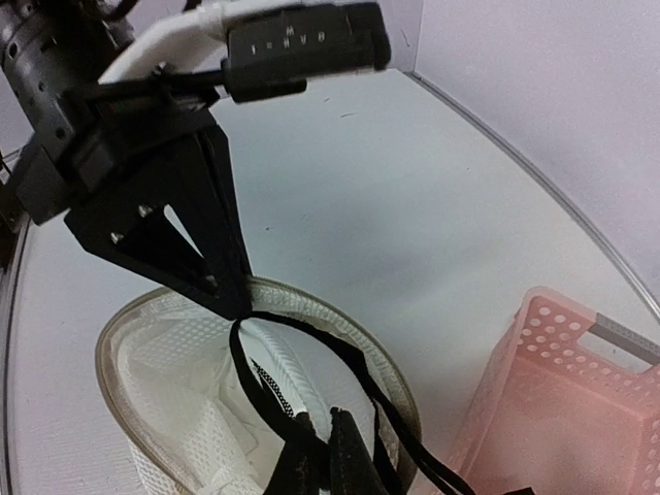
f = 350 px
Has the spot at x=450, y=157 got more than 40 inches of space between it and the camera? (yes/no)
no
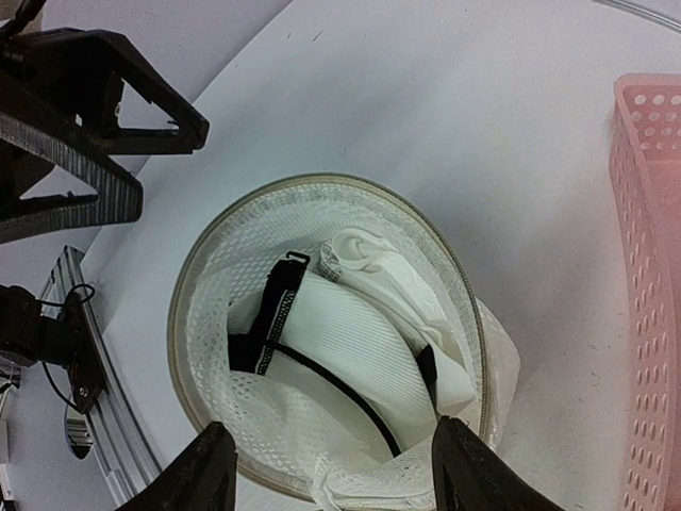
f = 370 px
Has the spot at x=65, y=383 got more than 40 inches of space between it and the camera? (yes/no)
no
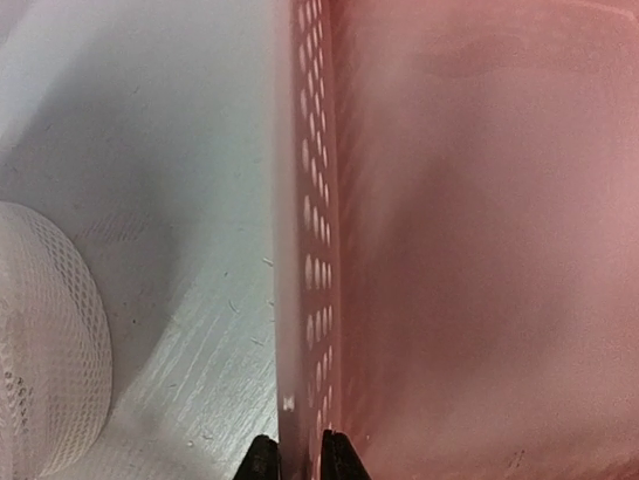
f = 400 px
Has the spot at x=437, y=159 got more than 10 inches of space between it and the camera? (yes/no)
no
